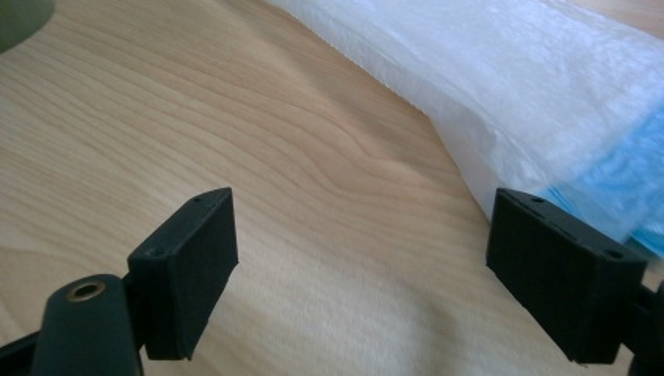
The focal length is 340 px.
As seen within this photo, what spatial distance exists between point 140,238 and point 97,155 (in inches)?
2.19

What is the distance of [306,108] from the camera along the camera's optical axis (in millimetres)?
185

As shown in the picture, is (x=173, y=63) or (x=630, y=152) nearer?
(x=630, y=152)

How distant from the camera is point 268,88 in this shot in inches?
7.72

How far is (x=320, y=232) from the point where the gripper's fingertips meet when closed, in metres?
0.030

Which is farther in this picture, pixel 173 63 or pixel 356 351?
pixel 173 63

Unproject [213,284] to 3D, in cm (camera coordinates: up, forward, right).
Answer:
(-2.4, 8.3, -2.9)

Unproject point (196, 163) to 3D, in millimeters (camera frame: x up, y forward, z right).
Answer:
(11, 158, -62)

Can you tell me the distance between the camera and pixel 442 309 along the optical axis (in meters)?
0.119

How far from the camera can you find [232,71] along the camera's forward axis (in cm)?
20.5

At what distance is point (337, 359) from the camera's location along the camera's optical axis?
0.108 meters

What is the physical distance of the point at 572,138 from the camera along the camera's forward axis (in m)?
0.176

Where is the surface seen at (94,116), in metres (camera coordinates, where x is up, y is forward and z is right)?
(0.037, 0.175, -0.123)

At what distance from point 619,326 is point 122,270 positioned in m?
0.144

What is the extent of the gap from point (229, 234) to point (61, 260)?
0.260 feet

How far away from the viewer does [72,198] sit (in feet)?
0.468

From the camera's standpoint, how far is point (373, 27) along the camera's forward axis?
0.245 meters

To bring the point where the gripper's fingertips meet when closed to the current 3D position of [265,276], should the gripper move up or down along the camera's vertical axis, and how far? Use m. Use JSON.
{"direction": "down", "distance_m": 0.026}

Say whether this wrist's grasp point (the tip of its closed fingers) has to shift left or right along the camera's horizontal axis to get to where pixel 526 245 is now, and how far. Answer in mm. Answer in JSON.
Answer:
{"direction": "right", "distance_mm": 38}

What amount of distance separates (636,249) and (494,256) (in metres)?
0.093

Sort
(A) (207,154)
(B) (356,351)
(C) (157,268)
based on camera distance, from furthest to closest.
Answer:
1. (A) (207,154)
2. (B) (356,351)
3. (C) (157,268)

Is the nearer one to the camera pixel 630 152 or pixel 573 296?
pixel 573 296

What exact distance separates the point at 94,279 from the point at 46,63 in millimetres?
211

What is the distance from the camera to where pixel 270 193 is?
0.148 metres

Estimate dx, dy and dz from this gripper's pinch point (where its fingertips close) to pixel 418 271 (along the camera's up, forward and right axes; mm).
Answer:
(-25, 16, 24)

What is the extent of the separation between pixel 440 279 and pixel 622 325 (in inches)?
2.53

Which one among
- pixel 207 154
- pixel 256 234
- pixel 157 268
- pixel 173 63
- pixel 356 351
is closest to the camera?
pixel 157 268
